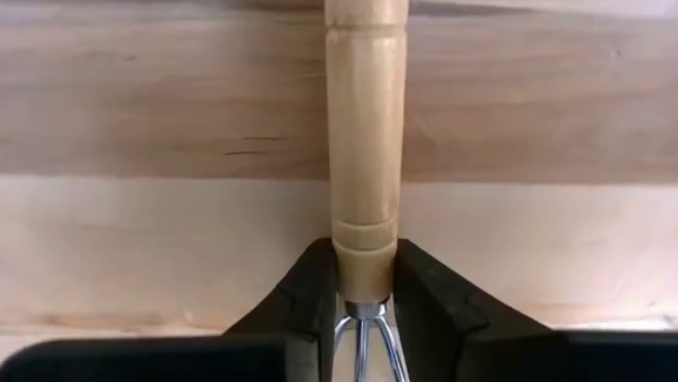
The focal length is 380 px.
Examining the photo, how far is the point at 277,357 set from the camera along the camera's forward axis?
0.114ft

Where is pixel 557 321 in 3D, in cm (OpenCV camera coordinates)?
(7.0, 4.2, 12.3)

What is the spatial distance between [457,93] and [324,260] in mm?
50

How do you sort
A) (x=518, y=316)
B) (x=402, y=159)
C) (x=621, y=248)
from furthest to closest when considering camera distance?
(x=621, y=248) → (x=402, y=159) → (x=518, y=316)

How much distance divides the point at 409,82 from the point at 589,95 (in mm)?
47

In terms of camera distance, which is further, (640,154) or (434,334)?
(640,154)

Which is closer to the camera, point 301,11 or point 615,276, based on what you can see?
point 301,11

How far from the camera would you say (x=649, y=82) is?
0.097m

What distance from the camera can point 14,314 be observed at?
0.094 m

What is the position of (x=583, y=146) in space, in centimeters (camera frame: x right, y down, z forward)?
(6.4, -1.2, 10.1)

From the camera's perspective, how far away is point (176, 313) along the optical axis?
0.331 ft

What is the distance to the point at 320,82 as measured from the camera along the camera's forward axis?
8.5 centimetres

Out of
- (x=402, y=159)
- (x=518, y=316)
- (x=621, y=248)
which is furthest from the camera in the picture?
(x=621, y=248)

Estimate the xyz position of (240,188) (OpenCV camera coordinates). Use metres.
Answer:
(-0.024, -0.001, 0.091)

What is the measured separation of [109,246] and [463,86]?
0.305 ft

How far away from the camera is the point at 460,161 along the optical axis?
3.82 inches

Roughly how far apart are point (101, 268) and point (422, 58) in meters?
0.092

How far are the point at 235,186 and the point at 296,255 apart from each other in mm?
24

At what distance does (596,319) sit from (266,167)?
0.384ft

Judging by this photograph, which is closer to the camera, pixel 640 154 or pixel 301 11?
pixel 301 11

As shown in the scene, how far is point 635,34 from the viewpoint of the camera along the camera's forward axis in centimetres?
9.2

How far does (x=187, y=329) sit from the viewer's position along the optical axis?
0.339ft

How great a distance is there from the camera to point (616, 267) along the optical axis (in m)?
0.118
